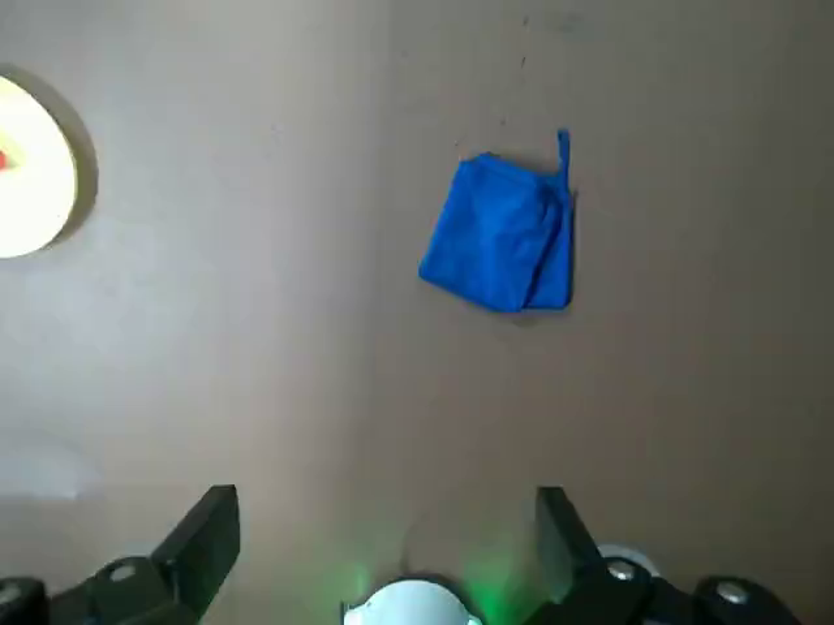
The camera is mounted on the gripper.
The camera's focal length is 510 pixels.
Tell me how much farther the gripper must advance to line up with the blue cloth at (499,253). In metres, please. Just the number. 0.390
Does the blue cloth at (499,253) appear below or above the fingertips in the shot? above
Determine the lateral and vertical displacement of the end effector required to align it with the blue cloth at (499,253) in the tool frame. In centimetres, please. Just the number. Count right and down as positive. (9.3, -7.5)
